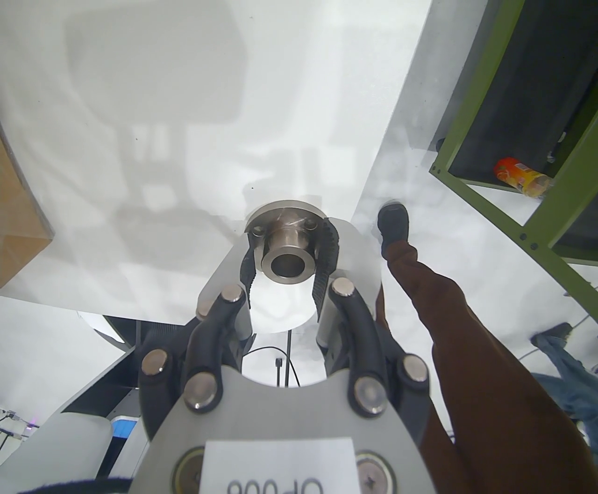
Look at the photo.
the small metal flanged hub @ <286, 260> camera range = 12 cm
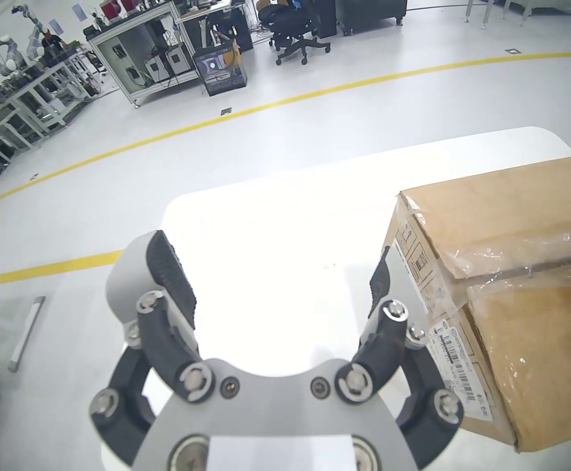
the point at <384, 77> camera range = 181 cm
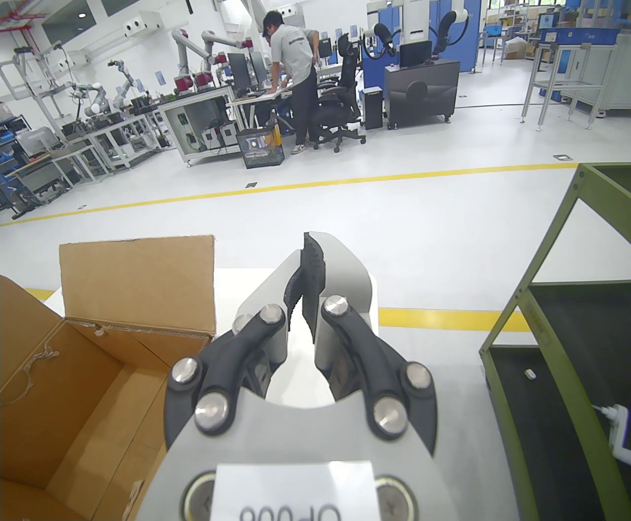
the box @ <98, 369> camera range = 40 cm
